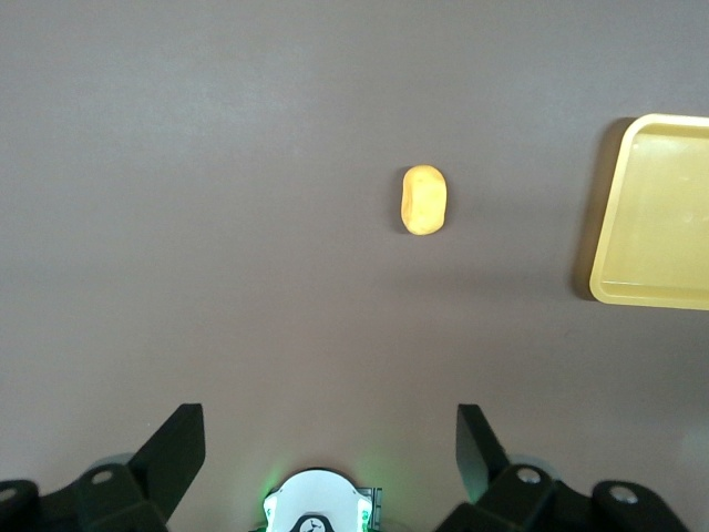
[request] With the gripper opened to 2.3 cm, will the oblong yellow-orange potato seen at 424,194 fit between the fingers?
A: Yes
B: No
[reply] B: No
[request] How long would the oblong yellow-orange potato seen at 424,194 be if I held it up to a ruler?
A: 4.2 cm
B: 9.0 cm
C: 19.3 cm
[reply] B: 9.0 cm
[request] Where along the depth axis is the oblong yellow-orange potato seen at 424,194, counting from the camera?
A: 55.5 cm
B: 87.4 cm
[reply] A: 55.5 cm
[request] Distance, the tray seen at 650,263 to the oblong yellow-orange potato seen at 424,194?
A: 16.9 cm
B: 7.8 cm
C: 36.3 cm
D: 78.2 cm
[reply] C: 36.3 cm
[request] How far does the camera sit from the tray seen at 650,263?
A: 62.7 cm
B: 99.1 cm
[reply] A: 62.7 cm
